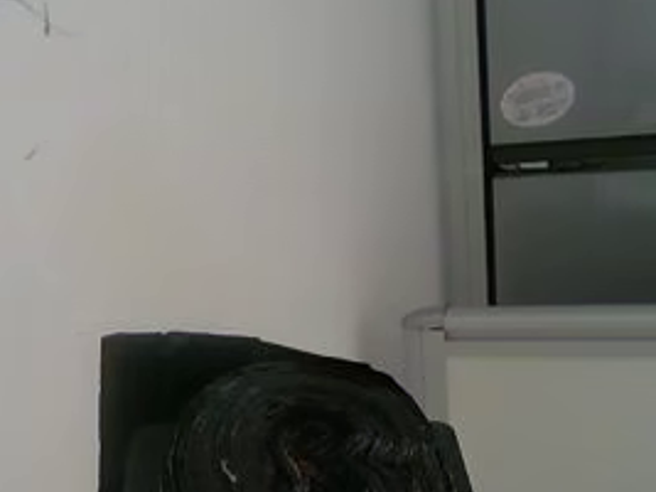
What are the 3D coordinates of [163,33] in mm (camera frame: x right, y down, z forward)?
(-77, -98, 465)

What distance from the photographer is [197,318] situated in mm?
507

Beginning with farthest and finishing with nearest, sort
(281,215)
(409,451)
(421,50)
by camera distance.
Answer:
(421,50)
(281,215)
(409,451)

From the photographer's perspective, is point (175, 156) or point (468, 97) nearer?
point (175, 156)

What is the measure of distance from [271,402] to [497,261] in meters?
1.01

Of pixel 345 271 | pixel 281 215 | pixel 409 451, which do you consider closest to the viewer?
pixel 409 451

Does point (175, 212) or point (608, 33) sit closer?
point (175, 212)

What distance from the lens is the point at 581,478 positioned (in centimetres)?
79.6

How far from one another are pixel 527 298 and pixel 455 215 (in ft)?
0.48

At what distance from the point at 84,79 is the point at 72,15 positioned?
0.084 feet

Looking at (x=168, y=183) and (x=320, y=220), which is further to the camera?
(x=320, y=220)

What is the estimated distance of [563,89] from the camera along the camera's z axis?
1.09m

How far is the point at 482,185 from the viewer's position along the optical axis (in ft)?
3.66

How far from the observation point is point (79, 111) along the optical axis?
1.318ft

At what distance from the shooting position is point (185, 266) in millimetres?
493

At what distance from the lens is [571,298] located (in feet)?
3.71

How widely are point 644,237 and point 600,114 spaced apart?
0.14 meters

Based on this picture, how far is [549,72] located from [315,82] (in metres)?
0.48

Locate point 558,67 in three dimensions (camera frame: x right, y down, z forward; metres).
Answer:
(0.245, -0.187, 1.085)

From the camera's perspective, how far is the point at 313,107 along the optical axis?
671 mm

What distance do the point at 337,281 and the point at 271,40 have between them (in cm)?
20.1

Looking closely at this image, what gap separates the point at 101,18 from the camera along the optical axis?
41.5 centimetres

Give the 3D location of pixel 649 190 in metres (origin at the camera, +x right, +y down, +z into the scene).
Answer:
(0.349, -0.057, 1.092)
